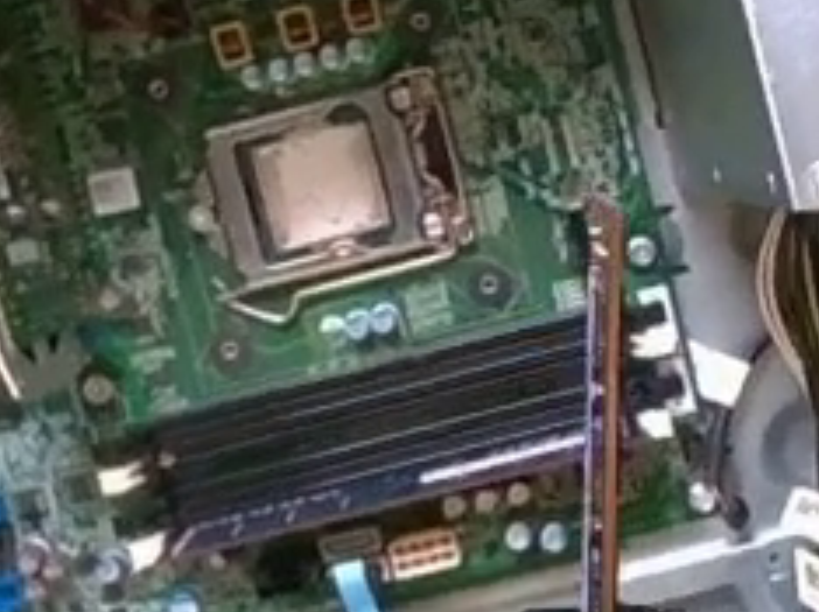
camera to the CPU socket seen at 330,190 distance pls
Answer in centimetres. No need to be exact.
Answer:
38 centimetres.
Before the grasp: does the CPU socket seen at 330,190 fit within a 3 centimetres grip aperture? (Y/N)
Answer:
N.
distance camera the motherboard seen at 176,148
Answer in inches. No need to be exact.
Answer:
15 inches.
